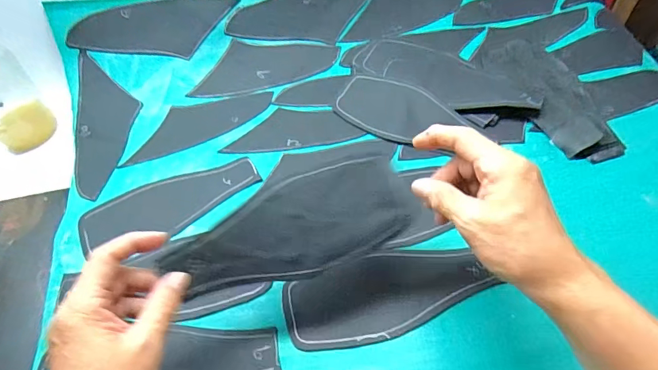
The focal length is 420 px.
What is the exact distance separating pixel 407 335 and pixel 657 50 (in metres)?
1.61

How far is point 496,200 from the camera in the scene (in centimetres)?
27.2

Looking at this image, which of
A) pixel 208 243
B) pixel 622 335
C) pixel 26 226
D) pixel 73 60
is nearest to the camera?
pixel 622 335

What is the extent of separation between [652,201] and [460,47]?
292 millimetres

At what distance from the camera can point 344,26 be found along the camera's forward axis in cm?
58.0

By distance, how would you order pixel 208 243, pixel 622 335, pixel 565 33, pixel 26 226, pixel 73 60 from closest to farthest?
pixel 622 335 → pixel 208 243 → pixel 26 226 → pixel 73 60 → pixel 565 33

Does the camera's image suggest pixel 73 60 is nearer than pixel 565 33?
Yes

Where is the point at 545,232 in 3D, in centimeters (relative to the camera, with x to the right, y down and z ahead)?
(13.4, 3.0, 26.0)

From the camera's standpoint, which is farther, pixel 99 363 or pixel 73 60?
pixel 73 60

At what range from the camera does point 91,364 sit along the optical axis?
0.793ft

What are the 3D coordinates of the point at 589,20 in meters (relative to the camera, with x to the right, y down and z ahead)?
(0.355, -0.224, 0.572)

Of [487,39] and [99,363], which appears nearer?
[99,363]

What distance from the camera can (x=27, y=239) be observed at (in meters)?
0.44

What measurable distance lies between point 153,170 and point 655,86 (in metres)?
0.60

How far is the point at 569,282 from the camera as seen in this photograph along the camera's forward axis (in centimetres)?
25.1

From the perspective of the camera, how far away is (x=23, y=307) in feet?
1.29

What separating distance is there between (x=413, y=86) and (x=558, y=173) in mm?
189

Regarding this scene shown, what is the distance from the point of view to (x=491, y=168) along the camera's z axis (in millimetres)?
280

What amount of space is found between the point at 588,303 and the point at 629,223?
219mm

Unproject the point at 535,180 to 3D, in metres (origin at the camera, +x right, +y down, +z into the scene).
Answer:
(0.135, -0.003, 0.274)

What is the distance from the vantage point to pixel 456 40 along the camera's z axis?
58.2 cm

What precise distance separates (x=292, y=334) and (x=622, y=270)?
310 mm

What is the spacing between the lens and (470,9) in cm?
61.7
